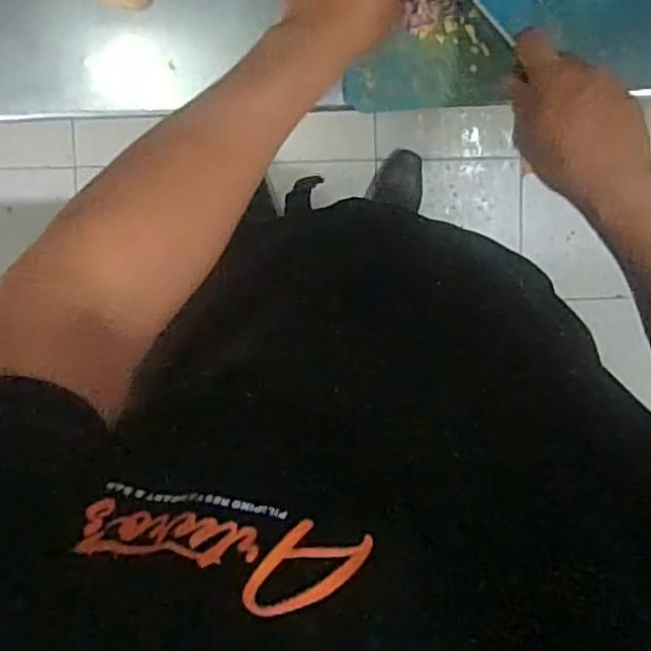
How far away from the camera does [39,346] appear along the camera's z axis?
0.31 metres

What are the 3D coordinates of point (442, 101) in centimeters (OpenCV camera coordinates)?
(9.3, -17.8, 51.0)

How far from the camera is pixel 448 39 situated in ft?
1.61

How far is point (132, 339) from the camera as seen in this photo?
0.35m

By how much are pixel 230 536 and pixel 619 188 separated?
318 mm

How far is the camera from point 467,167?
4.234 feet

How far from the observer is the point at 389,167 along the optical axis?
1263 millimetres

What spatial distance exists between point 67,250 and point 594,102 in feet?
1.08

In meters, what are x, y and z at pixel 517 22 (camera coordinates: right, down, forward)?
(0.149, -0.234, 0.486)

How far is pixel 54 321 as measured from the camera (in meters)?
0.32

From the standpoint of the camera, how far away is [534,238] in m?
1.31

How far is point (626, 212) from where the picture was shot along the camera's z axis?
411 millimetres

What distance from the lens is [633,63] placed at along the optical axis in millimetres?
501

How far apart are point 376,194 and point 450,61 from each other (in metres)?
0.78

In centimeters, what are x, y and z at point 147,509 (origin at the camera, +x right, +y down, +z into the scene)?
(-5.9, 5.8, 24.7)
